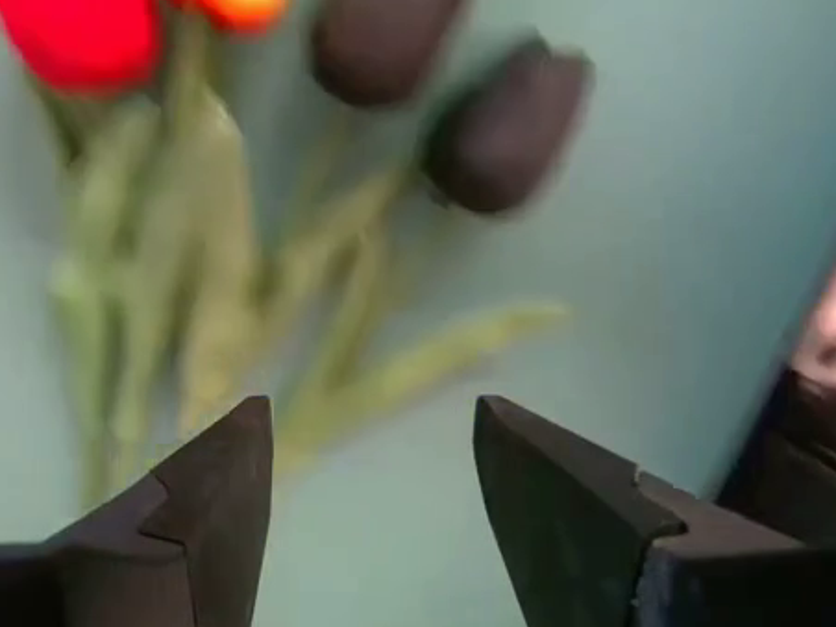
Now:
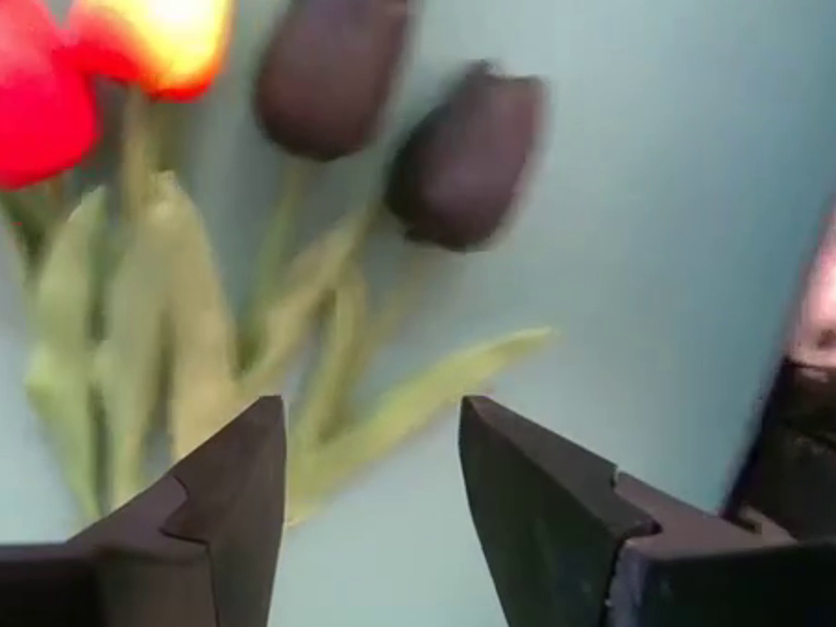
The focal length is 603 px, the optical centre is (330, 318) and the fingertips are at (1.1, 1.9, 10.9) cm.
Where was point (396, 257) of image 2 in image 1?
[423, 217]
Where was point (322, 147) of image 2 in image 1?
[371, 94]
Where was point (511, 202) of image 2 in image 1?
[541, 177]
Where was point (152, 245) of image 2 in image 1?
[192, 171]
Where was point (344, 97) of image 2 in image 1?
[399, 48]
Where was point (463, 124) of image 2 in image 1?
[505, 95]
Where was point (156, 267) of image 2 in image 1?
[193, 193]
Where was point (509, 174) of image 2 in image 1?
[543, 149]
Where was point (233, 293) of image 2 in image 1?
[263, 228]
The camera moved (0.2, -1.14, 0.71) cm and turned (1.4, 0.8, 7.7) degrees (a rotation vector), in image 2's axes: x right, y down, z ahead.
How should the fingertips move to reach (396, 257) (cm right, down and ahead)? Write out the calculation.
Same point in image 1: (423, 217)
Lens distortion: small
Corrected for the turn = (423, 217) rotated by (-1.4, -0.8, -7.7) degrees = (401, 221)
Parallax in y = 221 − 257 = -36 px
Pixels from centre = 221 − 318 = -97 px
Depth = (focal length × move down − pixels from centre × move ahead) ÷ parallax = (603 × (-1.14) − (-97) × 0.71) ÷ (-36) = (-687.42 − (-68.87)) ÷ (-36) = -618.55 ÷ (-36) = 17.2 cm
Right of the camera = (x − centre x) × depth ÷ focal length = (396 − 330) × 17.2 ÷ 603 = 1.9 cm
Down from the camera = (y − centre y) × depth ÷ focal length = (257 − 318) × 17.2 ÷ 603 = -1.7 cm
Offset = (right, down, depth) − fingertips = (1.9, -1.7, 17.2) − (1.1, 1.9, 10.9) = (0.8, -3.6, 6.3) cm
Between the fingers? no
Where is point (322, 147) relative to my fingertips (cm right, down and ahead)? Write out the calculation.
Same point in image 1: (371, 94)
Lens distortion: small
Corrected for the turn = (371, 94) rotated by (-1.4, -0.8, -7.7) degrees = (333, 108)
Parallax in y = 108 − 147 = -39 px
Pixels from centre = 108 − 318 = -210 px
Depth = (focal length × move down − pixels from centre × move ahead) ÷ parallax = (603 × (-1.14) − (-210) × 0.71) ÷ (-39) = (-687.42 − (-149.1)) ÷ (-39) = -538.32 ÷ (-39) = 13.8 cm
Right of the camera = (x − centre x) × depth ÷ focal length = (322 − 330) × 13.8 ÷ 603 = -0.2 cm
Down from the camera = (y − centre y) × depth ÷ focal length = (147 − 318) × 13.8 ÷ 603 = -3.9 cm
Offset = (right, down, depth) − fingertips = (-0.2, -3.9, 13.8) − (1.1, 1.9, 10.9) = (-1.3, -5.8, 2.9) cm
Between the fingers? no
